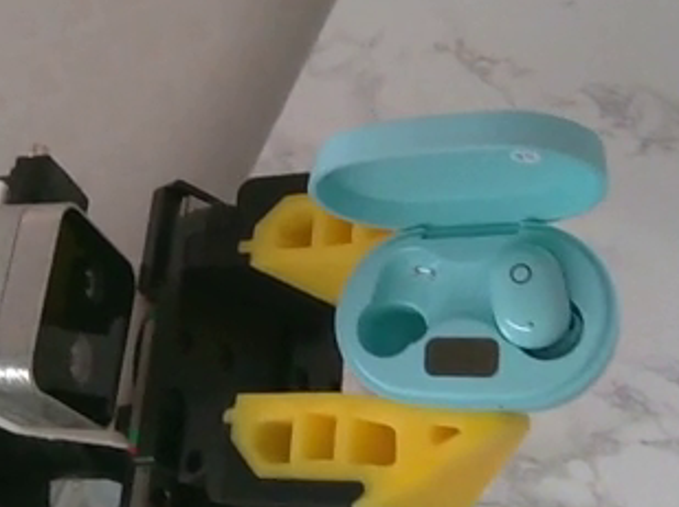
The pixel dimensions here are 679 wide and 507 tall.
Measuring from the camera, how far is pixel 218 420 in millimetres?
210

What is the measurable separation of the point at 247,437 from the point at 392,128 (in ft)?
0.263

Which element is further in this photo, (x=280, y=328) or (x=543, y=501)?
(x=543, y=501)

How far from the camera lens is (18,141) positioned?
0.702 meters

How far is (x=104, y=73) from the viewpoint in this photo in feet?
2.392

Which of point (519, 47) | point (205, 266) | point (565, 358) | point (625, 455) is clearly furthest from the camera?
point (519, 47)

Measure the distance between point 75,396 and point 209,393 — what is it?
4.7 centimetres

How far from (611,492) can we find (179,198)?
13.10 inches

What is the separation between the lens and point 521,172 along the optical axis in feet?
0.547

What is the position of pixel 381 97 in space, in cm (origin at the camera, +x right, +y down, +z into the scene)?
(3.2, -12.3, 69.8)

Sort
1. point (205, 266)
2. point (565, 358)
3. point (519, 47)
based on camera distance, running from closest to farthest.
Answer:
point (565, 358) < point (205, 266) < point (519, 47)

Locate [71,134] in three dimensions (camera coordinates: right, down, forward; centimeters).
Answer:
(-23.2, -10.3, 73.0)

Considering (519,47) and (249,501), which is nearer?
(249,501)

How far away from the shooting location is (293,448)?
0.194 meters

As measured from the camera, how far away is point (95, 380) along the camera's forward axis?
0.185m

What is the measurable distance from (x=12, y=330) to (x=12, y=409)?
21mm

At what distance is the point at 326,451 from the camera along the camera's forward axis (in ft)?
0.640

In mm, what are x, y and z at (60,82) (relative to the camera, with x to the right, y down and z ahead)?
(-234, -144, 708)

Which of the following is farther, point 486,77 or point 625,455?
point 486,77

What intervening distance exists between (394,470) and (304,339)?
6.7 centimetres

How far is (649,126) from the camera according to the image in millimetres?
531

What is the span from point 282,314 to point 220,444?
0.048 metres

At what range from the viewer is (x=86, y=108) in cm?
73.0
